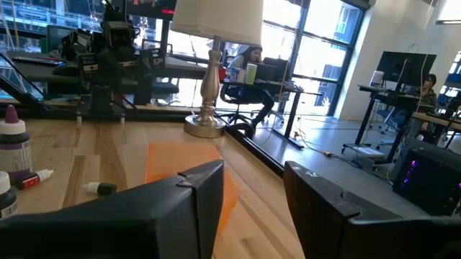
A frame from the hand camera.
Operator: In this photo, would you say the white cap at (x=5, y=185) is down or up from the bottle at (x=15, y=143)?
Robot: down
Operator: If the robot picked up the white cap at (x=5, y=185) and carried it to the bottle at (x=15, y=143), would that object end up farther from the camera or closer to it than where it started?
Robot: farther
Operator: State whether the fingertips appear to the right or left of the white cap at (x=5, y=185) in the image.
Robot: right
